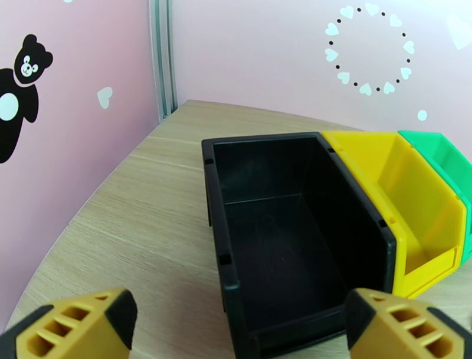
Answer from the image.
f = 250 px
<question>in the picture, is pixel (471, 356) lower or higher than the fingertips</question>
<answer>Lower</answer>
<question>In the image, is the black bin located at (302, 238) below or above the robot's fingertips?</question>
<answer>Above</answer>
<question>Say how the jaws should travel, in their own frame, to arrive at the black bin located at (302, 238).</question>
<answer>Right by 6.2 centimeters / down by 7.3 centimeters / forward by 12.8 centimeters</answer>
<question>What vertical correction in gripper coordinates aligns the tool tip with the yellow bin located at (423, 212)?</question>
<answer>Down by 4.4 centimeters</answer>
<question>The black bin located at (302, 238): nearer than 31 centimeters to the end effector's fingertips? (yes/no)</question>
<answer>Yes</answer>
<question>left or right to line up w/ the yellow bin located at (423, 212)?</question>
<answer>Right</answer>
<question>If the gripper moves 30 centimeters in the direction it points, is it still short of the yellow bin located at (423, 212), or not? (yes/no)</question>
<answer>No</answer>
